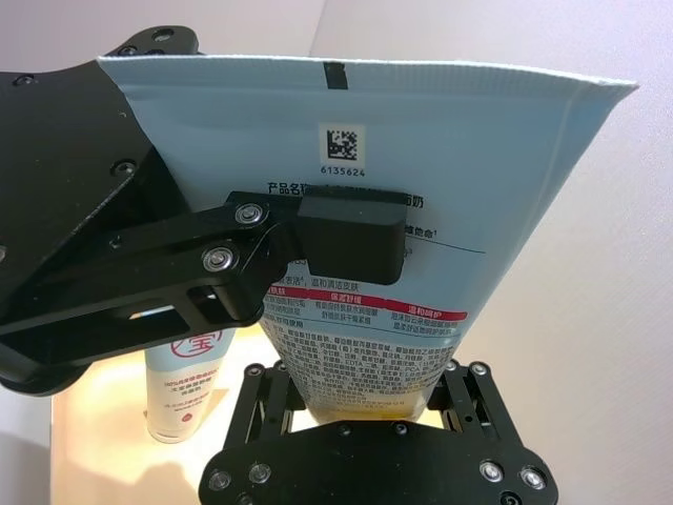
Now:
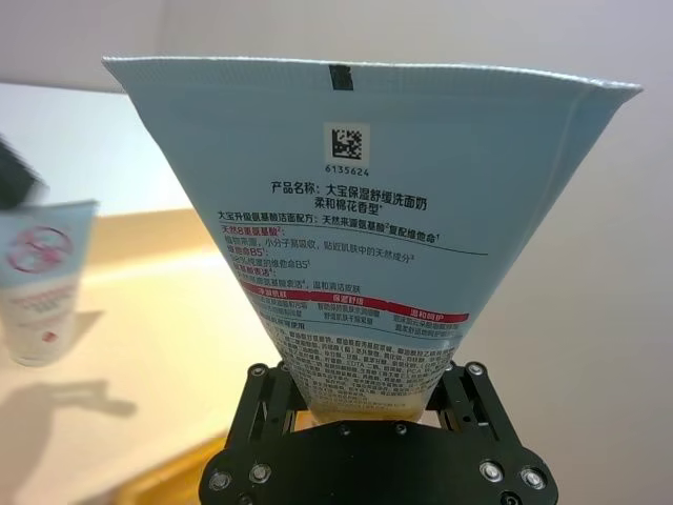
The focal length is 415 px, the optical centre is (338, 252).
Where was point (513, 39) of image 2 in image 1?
out of view
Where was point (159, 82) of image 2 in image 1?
on the gripper
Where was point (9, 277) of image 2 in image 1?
[169, 362]
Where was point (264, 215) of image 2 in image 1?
moved
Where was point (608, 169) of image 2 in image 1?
out of view
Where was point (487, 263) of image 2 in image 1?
on the gripper
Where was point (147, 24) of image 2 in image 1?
hidden
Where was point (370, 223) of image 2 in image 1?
moved
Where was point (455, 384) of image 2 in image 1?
on the gripper
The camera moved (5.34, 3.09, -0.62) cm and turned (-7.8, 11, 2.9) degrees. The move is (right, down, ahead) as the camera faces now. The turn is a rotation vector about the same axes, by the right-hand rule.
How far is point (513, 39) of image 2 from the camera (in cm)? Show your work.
Same point in image 1: out of view, so can't triangulate
Depth: about 28.0 cm
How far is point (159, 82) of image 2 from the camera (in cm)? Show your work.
Same point in image 1: it moves with the camera, so can't triangulate
Depth: about 6.1 cm
